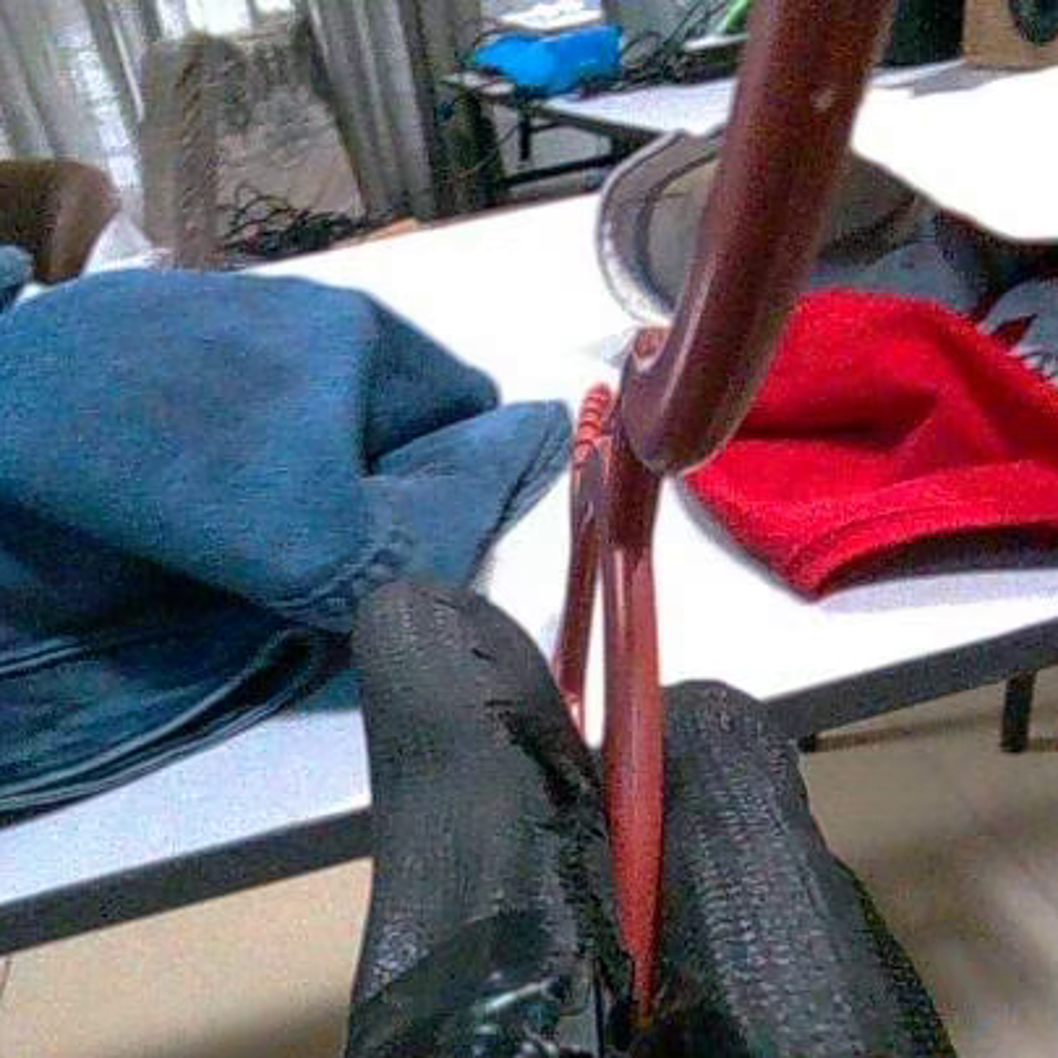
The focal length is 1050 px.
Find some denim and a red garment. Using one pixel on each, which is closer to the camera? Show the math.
Denim: at (118, 497), depth: about 25.4 cm
Red garment: at (902, 429), depth: about 34.6 cm
Comparison: 25.4 < 34.6
Closer to the camera: denim
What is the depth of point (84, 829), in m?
0.263
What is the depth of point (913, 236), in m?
0.453
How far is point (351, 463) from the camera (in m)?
0.278
